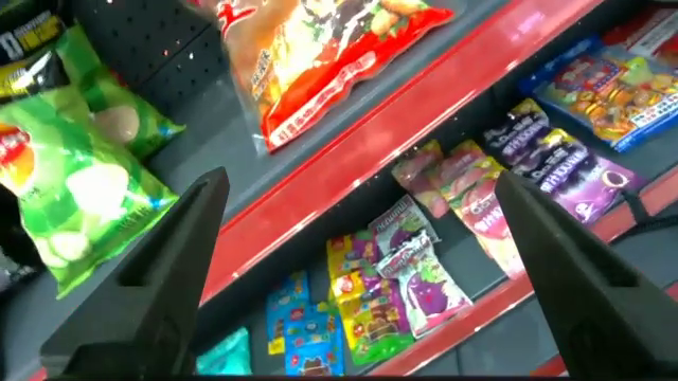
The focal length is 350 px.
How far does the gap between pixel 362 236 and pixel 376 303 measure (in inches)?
5.84

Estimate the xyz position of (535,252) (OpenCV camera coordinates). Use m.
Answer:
(0.060, 0.016, 0.107)

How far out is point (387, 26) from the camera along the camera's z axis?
260 mm

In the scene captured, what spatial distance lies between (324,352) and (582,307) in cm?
57.1

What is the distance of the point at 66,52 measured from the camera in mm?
370

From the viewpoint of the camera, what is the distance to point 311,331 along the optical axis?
0.630 m

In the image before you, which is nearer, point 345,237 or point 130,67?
point 130,67

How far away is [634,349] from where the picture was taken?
0.231 ft

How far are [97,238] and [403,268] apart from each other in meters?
0.439

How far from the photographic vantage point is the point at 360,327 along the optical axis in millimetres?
588

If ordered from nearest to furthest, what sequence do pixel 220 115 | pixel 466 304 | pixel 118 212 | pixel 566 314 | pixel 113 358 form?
pixel 113 358, pixel 566 314, pixel 118 212, pixel 220 115, pixel 466 304

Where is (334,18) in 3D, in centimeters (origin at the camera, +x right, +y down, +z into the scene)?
(-0.3, -13.3, 25.8)

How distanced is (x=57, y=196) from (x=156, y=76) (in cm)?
22.2

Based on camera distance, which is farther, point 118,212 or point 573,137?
point 573,137

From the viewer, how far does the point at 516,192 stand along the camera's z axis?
0.118 metres

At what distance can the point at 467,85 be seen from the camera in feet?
0.833

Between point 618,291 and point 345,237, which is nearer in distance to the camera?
point 618,291

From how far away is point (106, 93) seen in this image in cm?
40.7

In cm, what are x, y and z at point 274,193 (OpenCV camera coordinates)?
(-4.8, -0.4, 26.7)

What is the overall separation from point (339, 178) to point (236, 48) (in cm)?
14.8

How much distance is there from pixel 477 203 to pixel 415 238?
0.118 meters

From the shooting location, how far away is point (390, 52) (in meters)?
0.266

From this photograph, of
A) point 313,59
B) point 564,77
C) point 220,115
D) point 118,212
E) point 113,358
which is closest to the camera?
point 113,358
